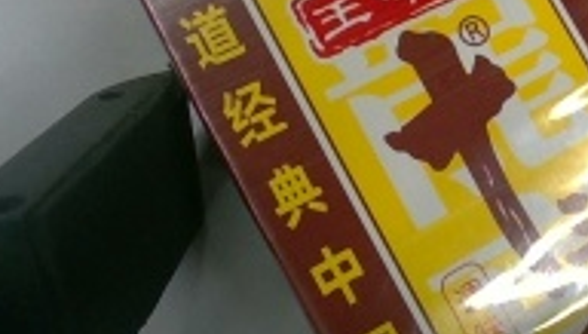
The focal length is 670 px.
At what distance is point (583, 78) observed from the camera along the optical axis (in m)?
0.08

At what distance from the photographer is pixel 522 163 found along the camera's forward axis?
0.08m

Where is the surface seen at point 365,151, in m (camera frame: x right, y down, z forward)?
(0.009, -0.002, 0.080)

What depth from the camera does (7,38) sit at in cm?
10.8

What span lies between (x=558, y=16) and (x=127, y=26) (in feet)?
0.21

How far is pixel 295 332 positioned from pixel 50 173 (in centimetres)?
4.6

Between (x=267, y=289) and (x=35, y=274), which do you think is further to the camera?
(x=267, y=289)

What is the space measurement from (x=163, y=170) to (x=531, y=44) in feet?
0.16

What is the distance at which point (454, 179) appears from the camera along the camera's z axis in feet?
0.26

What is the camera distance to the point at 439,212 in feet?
0.26

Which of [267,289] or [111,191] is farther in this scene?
[267,289]

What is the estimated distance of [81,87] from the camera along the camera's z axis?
4.20 inches

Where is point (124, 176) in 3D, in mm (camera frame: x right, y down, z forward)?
(-18, 1, 77)

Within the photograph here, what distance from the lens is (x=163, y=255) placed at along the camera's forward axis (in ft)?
0.28

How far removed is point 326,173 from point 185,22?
25 mm

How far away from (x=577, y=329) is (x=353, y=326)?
0.089ft

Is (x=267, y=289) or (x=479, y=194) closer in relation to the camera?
(x=479, y=194)

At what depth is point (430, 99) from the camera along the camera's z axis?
8.1 cm

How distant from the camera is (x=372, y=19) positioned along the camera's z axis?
83mm

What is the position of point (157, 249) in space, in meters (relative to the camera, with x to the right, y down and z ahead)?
(-0.016, 0.010, 0.085)

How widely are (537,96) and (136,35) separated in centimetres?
6.2
